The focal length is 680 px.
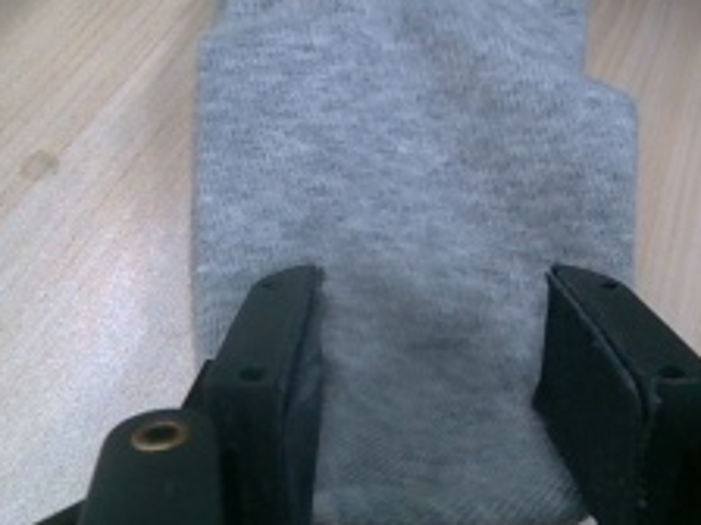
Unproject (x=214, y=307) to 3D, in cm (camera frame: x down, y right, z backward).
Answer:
(0.6, -1.9, -9.4)

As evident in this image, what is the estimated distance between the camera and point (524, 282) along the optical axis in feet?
0.31

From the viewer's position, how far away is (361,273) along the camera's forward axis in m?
0.10

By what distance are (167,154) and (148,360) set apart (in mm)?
41

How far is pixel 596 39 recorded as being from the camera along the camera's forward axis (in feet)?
0.57

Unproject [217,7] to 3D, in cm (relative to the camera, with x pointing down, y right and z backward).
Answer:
(-4.5, -2.3, -12.1)

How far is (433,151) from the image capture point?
101 millimetres

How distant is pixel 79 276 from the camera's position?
0.377ft

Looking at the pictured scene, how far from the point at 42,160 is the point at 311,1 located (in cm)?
5.6

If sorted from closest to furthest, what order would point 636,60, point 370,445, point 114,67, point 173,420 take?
point 173,420
point 370,445
point 114,67
point 636,60

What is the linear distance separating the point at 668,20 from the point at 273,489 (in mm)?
176

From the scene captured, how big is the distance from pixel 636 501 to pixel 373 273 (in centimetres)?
4.4

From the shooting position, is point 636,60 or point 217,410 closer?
point 217,410

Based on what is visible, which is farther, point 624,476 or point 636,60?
point 636,60

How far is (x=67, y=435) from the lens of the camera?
103 millimetres

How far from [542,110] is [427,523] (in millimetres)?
62

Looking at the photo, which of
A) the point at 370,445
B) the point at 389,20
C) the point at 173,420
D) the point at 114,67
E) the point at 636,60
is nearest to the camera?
the point at 173,420

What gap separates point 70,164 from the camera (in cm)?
12.5

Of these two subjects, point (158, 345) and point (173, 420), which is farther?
point (158, 345)

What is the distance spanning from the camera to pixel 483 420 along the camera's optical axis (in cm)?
8.9

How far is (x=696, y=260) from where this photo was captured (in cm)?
14.7

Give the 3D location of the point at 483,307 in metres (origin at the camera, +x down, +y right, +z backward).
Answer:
(0.006, 0.018, -0.093)

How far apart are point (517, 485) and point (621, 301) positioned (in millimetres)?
27
